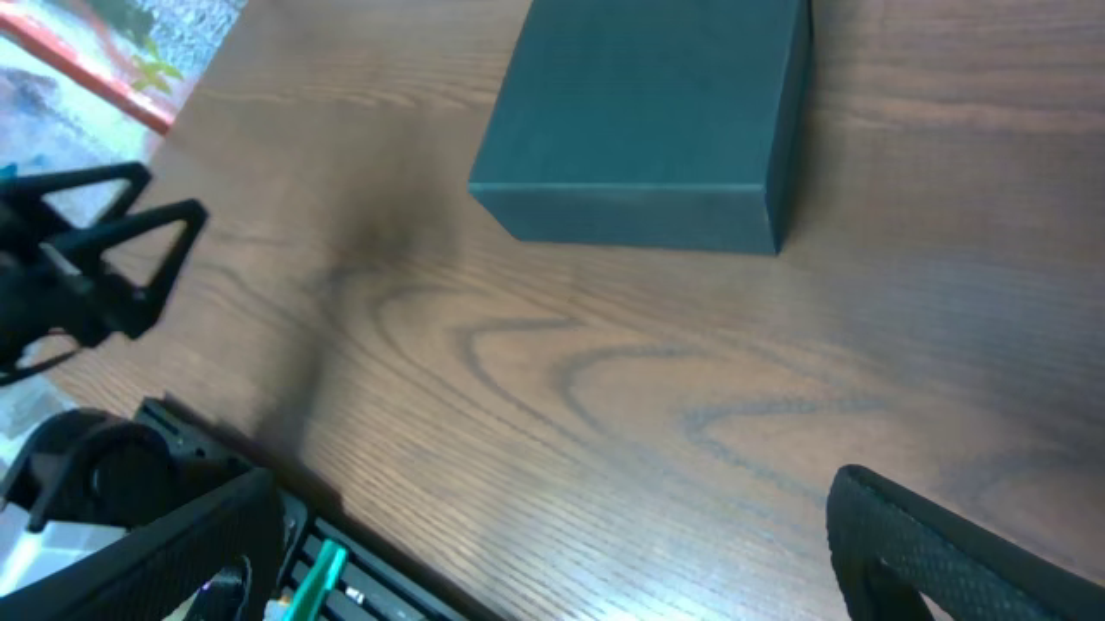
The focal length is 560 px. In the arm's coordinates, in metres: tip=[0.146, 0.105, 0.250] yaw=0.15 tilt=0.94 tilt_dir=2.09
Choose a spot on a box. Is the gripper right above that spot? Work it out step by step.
Box: at (639, 147)
Where the gripper would land: (759, 546)
Offset right in the picture: about -0.028 m
Offset up in the picture: about 0.223 m
Picture right, in the arm's axes = (cos(yaw), sin(yaw)) = (cos(0.15), sin(0.15)) = (0.989, 0.149)
Picture up, in the arm's axes = (-sin(yaw), cos(yaw)) = (-0.149, 0.989)
Move = offset right * picture right + offset up * picture up = -0.028 * (0.989, 0.149) + 0.223 * (-0.149, 0.989) = (-0.061, 0.216) m
Goal = tip + move = (0.146, 0.105) + (-0.061, 0.216) = (0.085, 0.321) m
Length of the move = sqrt((-0.061)^2 + 0.216^2) = 0.224 m
Lined up (within 0.02 m)? 0.224 >= 0.02, so no
